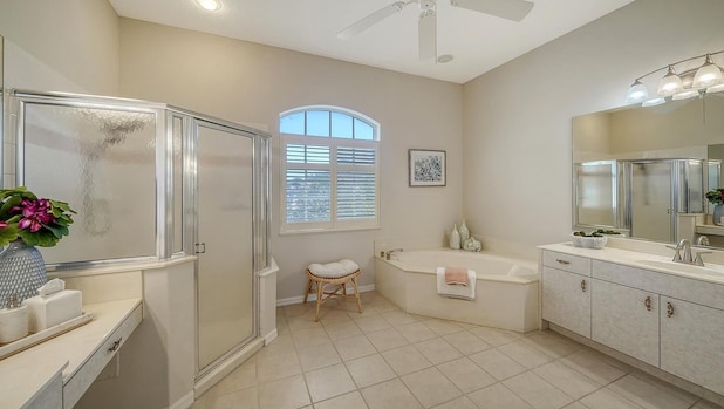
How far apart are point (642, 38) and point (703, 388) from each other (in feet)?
8.71

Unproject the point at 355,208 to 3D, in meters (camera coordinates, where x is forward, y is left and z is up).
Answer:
(3.52, 0.08, -0.05)

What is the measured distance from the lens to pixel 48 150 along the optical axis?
1.46m

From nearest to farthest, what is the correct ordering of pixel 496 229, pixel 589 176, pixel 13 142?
1. pixel 13 142
2. pixel 589 176
3. pixel 496 229

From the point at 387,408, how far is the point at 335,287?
1903mm

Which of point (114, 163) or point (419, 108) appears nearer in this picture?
point (114, 163)

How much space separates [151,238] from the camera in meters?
1.59

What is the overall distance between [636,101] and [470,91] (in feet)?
6.69

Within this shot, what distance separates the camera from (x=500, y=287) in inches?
100

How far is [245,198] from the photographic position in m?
2.26

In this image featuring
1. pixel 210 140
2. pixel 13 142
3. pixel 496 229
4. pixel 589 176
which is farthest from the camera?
pixel 496 229

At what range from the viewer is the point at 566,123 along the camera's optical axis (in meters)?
2.77

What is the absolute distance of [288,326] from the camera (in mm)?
2676

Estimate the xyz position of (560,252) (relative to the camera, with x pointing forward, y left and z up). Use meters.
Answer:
(2.36, -1.81, -0.44)

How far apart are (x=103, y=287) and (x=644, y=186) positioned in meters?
3.99

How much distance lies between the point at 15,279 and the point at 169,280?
1.84 ft

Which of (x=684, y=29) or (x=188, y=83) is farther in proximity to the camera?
(x=188, y=83)

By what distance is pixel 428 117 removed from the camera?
3846 millimetres

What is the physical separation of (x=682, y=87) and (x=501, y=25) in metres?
1.51

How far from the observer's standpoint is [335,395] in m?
1.75

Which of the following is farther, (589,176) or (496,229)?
(496,229)

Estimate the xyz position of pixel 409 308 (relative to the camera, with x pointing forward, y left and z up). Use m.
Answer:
(2.90, -0.53, -1.15)

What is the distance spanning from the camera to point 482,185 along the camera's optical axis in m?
3.77
